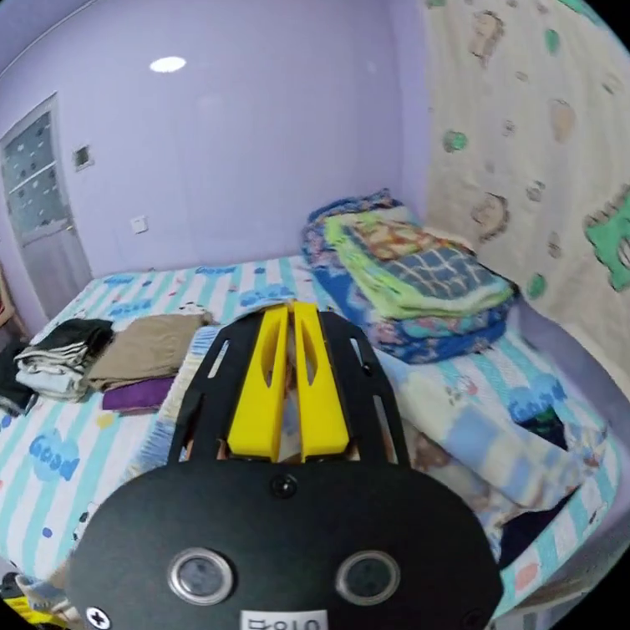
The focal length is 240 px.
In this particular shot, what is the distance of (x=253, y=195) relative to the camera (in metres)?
1.12

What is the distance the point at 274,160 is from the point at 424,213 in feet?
2.59

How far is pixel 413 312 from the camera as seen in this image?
62.7cm

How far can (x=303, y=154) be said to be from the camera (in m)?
1.03

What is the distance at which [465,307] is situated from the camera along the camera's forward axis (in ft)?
2.07

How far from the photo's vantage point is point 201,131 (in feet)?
2.83

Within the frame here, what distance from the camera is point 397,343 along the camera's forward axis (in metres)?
0.62

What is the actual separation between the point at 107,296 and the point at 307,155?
1339 millimetres

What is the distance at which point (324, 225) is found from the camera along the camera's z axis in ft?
3.79

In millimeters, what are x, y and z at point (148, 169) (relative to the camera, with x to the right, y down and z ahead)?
(-871, -778, 902)

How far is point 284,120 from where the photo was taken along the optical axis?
35.80 inches

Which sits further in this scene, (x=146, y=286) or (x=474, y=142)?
(x=146, y=286)

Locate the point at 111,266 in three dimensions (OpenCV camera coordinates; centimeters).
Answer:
(-132.8, -31.0, 116.0)

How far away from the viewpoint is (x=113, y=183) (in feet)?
2.90

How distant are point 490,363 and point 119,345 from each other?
3.747ft

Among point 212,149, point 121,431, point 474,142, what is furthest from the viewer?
point 212,149

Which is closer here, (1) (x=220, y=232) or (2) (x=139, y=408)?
(2) (x=139, y=408)

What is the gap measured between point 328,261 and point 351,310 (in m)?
0.33

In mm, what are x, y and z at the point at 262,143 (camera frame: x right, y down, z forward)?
(-241, -850, 962)

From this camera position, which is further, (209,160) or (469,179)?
(209,160)

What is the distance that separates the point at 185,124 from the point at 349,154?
2.837 feet

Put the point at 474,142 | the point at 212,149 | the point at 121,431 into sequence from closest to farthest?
1. the point at 121,431
2. the point at 474,142
3. the point at 212,149

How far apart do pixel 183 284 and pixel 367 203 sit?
1.05 m
